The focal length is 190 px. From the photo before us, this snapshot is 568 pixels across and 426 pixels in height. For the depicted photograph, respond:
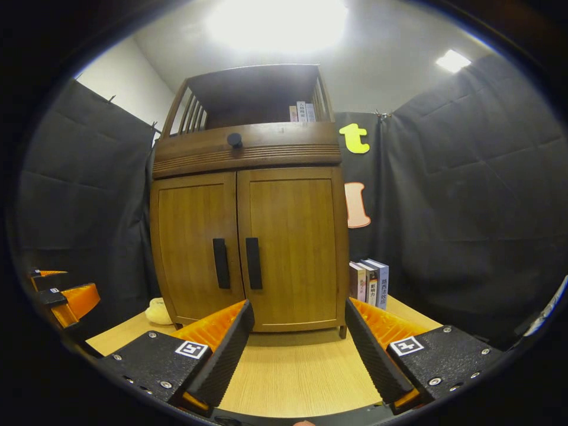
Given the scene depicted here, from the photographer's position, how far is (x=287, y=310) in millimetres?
469

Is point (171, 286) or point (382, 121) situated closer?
point (171, 286)

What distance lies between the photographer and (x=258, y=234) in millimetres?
467

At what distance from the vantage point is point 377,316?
0.100 metres

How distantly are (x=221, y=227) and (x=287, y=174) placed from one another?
22.8 centimetres

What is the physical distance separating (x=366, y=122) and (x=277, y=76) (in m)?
0.803

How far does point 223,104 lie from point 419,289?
57.96 inches

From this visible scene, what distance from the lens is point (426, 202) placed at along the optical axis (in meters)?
0.737

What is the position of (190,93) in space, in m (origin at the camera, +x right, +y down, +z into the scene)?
(-0.478, -0.668, 0.677)

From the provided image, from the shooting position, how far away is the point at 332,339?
52.0cm

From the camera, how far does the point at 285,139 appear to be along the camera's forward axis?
47.8 centimetres

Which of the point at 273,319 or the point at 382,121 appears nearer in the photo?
the point at 273,319

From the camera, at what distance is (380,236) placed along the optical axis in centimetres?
103.4

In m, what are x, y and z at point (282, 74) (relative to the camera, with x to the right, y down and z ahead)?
(-0.021, -0.662, 0.600)

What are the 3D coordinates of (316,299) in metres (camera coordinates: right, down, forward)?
(0.087, 0.269, 0.468)

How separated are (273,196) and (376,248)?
0.874 meters

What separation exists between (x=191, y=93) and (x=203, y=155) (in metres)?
0.553

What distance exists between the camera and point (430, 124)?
25.60 inches

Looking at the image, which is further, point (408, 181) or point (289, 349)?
point (408, 181)

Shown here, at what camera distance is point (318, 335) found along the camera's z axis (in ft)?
1.848

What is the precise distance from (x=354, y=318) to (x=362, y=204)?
1.065 metres
